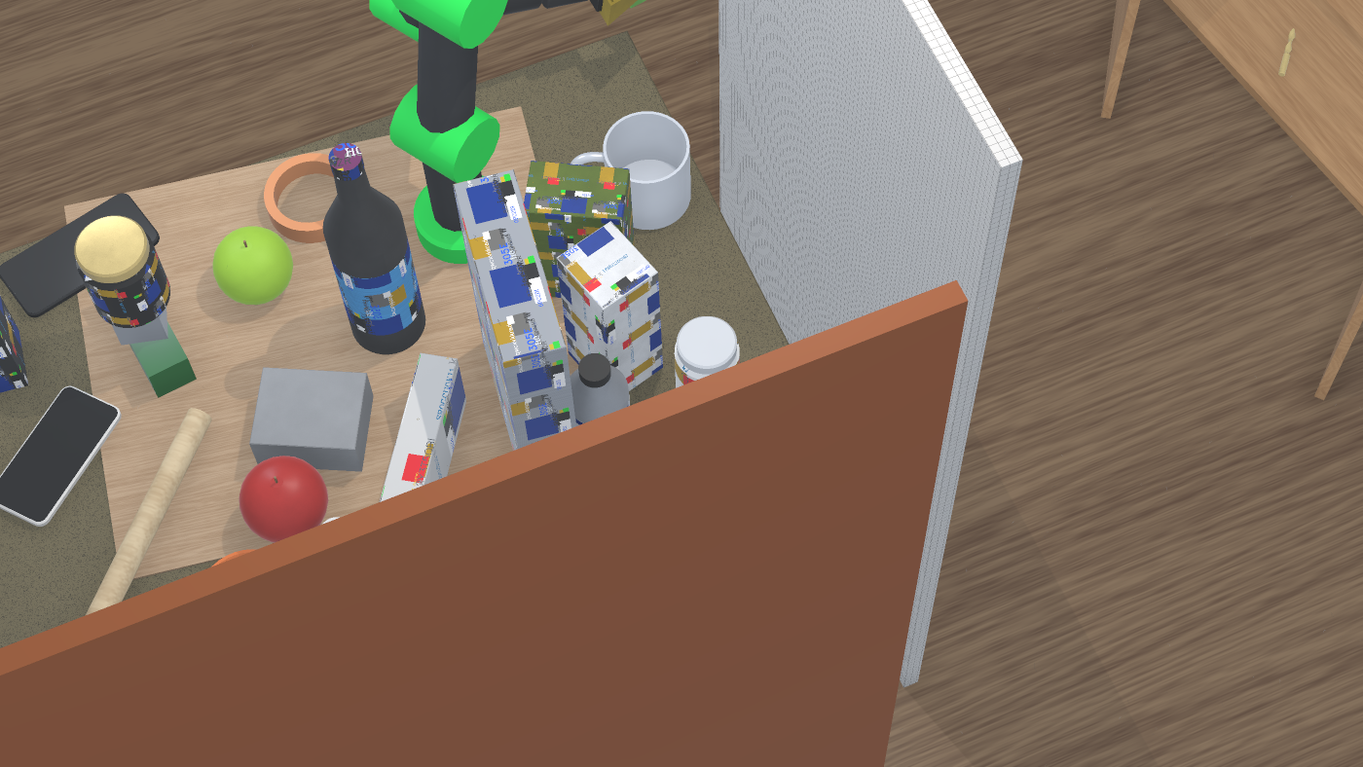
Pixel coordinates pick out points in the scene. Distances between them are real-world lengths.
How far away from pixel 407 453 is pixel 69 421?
1.208ft

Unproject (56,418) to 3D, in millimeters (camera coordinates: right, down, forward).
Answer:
(-621, 34, 2297)

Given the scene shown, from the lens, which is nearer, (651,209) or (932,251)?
(932,251)

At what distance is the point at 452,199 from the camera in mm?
2306

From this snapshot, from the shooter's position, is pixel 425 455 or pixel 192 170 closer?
pixel 425 455

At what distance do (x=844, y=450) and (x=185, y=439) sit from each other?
719 millimetres

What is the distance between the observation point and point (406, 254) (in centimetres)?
221.8

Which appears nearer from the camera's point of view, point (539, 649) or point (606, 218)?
point (539, 649)

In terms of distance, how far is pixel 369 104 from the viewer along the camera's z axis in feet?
11.13

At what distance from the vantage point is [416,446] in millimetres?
2184

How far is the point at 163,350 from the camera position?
229.0cm

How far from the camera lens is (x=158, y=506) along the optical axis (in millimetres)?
2232

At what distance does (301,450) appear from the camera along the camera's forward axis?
2.24 meters

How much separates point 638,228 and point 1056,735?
94.9 cm

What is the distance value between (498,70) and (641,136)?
3.487 feet

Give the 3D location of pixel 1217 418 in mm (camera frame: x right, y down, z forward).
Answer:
(725, 47, 3123)

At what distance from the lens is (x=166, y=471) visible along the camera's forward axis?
7.372ft
